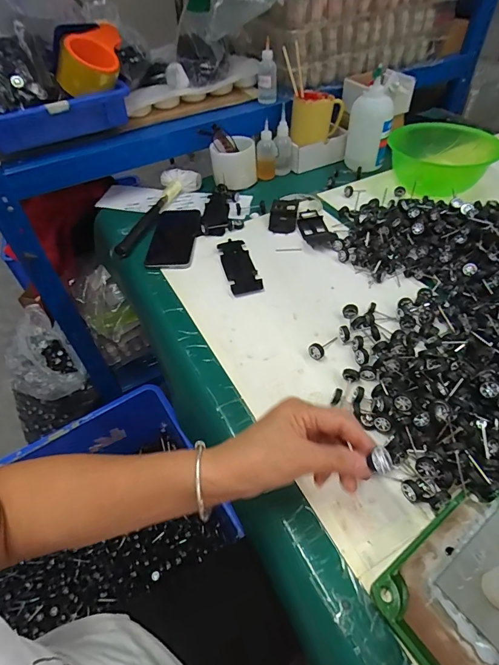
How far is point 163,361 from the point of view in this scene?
1.105 meters

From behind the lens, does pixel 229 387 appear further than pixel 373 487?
Yes

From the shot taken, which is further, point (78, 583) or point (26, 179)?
point (78, 583)

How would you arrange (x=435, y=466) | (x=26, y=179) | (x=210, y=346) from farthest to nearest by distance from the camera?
(x=26, y=179) > (x=210, y=346) > (x=435, y=466)

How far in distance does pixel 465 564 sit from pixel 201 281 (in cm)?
45.4

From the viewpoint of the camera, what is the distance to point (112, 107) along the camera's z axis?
26.23 inches

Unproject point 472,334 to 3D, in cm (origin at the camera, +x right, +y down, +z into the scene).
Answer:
(26.2, 0.2, 44.7)

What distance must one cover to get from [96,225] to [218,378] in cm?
50.3

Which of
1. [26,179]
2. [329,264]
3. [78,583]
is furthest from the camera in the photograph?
[78,583]

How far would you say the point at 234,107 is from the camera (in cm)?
79.1

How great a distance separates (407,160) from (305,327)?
17.15 inches

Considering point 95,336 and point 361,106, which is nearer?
point 361,106

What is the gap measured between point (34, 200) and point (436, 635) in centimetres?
100.0

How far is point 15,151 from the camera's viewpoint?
2.116 ft

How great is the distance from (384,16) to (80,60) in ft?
2.075

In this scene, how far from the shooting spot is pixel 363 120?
29.20 inches

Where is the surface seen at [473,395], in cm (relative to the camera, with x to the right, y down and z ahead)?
(22.9, 6.5, 38.9)

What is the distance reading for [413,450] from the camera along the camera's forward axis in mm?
383

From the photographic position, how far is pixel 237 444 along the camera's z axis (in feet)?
1.021

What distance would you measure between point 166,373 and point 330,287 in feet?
2.336

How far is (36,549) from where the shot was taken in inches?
12.91

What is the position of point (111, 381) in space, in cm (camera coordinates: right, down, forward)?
(-41.1, 14.6, 113.5)

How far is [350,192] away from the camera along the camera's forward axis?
72.9cm
